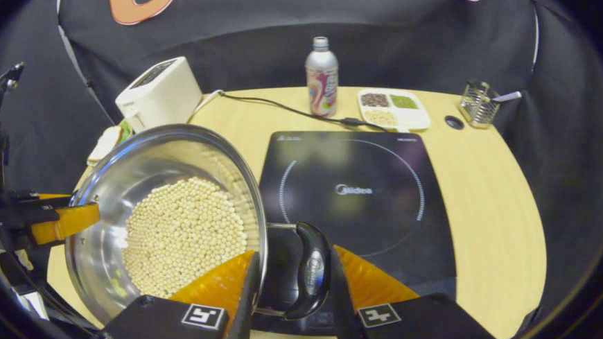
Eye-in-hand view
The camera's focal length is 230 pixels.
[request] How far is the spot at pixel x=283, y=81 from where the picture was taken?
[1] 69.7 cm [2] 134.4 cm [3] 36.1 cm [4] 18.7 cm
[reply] [1] 69.7 cm
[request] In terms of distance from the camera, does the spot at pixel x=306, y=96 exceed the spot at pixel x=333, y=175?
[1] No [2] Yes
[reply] [2] Yes
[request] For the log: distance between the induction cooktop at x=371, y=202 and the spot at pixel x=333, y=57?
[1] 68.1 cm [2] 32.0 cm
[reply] [2] 32.0 cm
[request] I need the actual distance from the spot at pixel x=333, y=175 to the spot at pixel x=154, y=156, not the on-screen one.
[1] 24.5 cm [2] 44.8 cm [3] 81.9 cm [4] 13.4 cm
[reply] [1] 24.5 cm
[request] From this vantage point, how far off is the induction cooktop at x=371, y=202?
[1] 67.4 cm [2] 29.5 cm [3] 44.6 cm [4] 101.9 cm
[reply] [2] 29.5 cm
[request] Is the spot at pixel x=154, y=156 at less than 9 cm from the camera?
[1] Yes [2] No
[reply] [2] No
